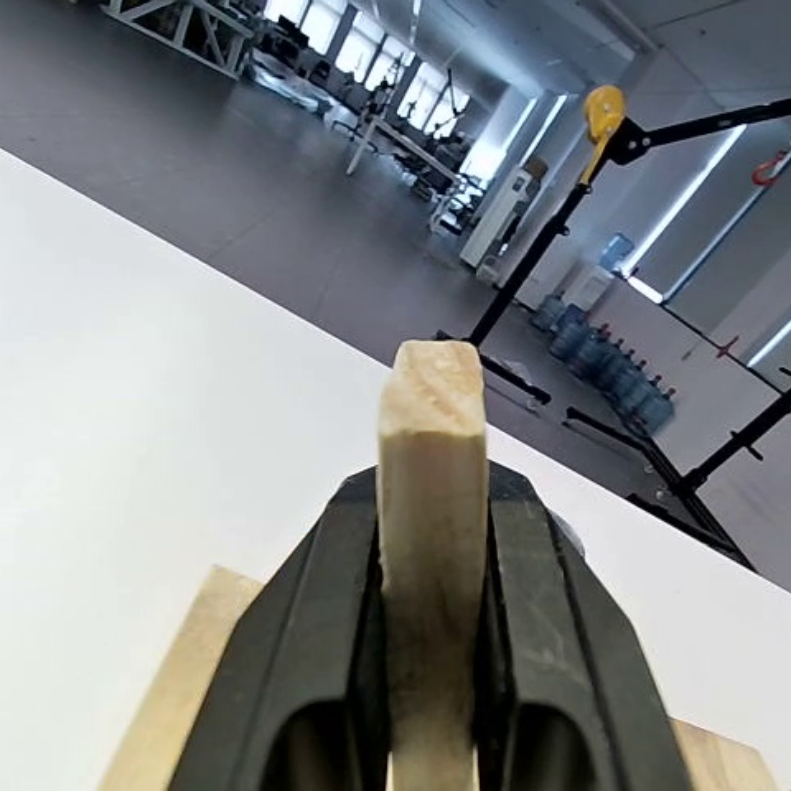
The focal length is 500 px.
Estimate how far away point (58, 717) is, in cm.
14.3
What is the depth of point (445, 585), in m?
0.063
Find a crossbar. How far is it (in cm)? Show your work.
Position in the image: (432, 445)
Edges: (381, 565), (483, 565)
Apparent size = 483 − 381 = 102 px
Actual size ≈ 1.3 cm
Depth = focal length × actual size ÷ apparent size = 500 × 1.3 ÷ 102 = 6.4 cm
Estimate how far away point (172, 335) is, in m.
0.313
